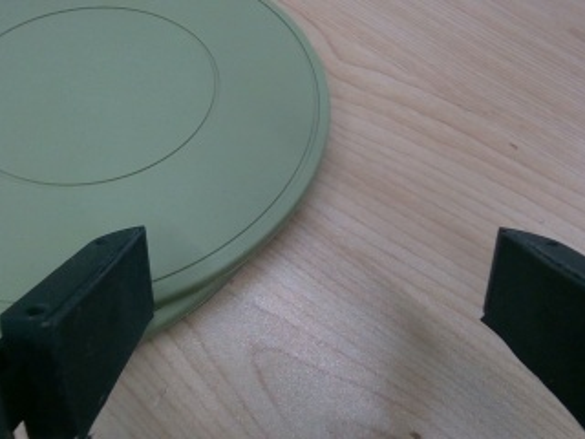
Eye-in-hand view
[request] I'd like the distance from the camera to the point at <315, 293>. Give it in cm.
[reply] 12.2
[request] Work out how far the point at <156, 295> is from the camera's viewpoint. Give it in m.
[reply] 0.092
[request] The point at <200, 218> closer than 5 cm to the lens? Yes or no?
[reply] No
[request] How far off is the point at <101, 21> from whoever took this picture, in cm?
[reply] 13.7
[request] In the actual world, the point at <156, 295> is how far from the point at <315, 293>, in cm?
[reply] 4.9
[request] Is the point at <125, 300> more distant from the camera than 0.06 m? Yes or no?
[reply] Yes
